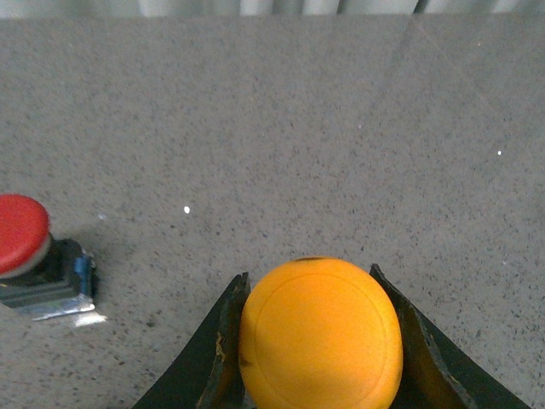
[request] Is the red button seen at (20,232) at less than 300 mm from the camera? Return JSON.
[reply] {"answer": true}
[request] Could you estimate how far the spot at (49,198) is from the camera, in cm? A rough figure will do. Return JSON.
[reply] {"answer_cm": 23}
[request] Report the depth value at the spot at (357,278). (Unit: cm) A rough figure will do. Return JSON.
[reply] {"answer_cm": 8}
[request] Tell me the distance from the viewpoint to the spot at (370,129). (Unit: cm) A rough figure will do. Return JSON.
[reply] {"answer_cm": 32}
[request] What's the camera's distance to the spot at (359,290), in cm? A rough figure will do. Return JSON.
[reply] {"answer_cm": 8}
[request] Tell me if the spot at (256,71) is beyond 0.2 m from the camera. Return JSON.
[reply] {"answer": true}
